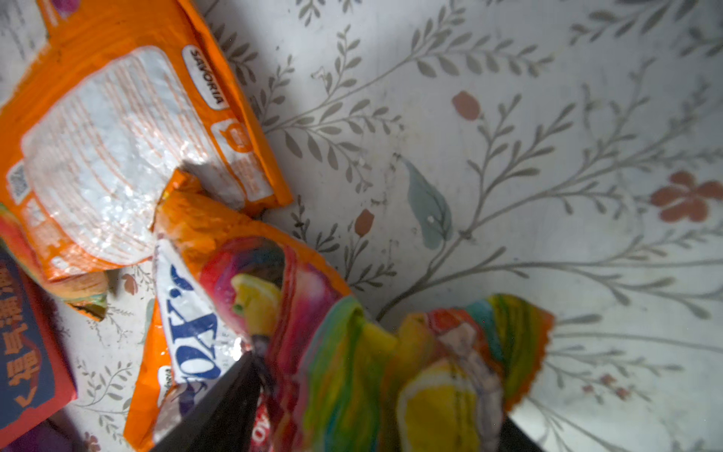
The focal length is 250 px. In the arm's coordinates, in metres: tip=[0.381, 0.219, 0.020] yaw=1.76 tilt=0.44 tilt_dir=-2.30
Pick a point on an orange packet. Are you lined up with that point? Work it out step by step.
Orange packet: at (126, 106)
Spot straight below the gripper: (360, 347)
Offset right in the image ≈ -0.073 m
Offset up in the image ≈ 0.087 m
Image right, in the arm's axes = (cos(yaw), sin(yaw)) = (cos(1.76), sin(1.76)) = (-0.188, 0.982)
Image up, in the arm's axes = (-sin(yaw), cos(yaw)) = (-0.982, -0.188)
Move = offset right × image right + offset up × image up = -0.073 × (-0.188, 0.982) + 0.087 × (-0.982, -0.188) = (-0.072, -0.088) m
New position = tip + move = (0.381, 0.219) + (-0.072, -0.088) = (0.309, 0.131) m
Distance to move = √((-0.072)² + (-0.088)²) = 0.114 m
Lined up (within 0.02 m)? 0.114 ≥ 0.02, so no
